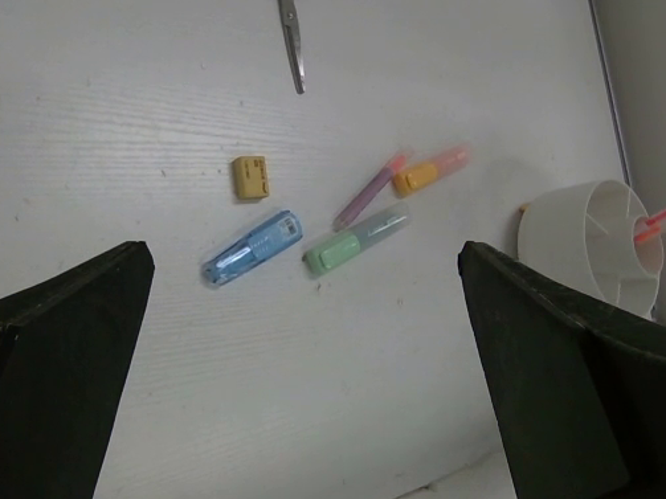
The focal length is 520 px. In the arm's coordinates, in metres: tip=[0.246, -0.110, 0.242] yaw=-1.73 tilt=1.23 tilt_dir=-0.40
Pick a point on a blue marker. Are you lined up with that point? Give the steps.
Blue marker: pixel (278, 233)
Going straight down, the gripper lands at: (121, 299)
Gap right in the image ≈ 0.108 m
Gap up in the image ≈ 0.053 m
Image right, in the arm's axes = (cos(yaw), sin(yaw)) = (cos(-1.73), sin(-1.73)) = (-0.159, -0.987)
Image up, in the arm's axes = (-sin(yaw), cos(yaw)) = (0.987, -0.159)
Move = gap right × image right + gap up × image up = 0.108 × (-0.159, -0.987) + 0.053 × (0.987, -0.159) = (0.035, -0.115) m
Goal = tip + move = (0.246, -0.110) + (0.035, -0.115) = (0.281, -0.225) m
Length of the move = √(0.035² + (-0.115)²) = 0.120 m
Lined up (within 0.02 m)? 0.120 ≥ 0.02, so no
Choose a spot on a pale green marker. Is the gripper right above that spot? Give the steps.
Pale green marker: pixel (343, 246)
Going straight down, the gripper lands at: (121, 299)
Gap right in the image ≈ 0.169 m
Gap up in the image ≈ 0.047 m
Image right, in the arm's axes = (cos(yaw), sin(yaw)) = (cos(-1.73), sin(-1.73)) = (-0.159, -0.987)
Image up, in the arm's axes = (-sin(yaw), cos(yaw)) = (0.987, -0.159)
Move = gap right × image right + gap up × image up = 0.169 × (-0.159, -0.987) + 0.047 × (0.987, -0.159) = (0.020, -0.174) m
Goal = tip + move = (0.246, -0.110) + (0.020, -0.174) = (0.266, -0.284) m
Length of the move = √(0.020² + (-0.174)²) = 0.175 m
Lined up (within 0.02 m)? 0.175 ≥ 0.02, so no
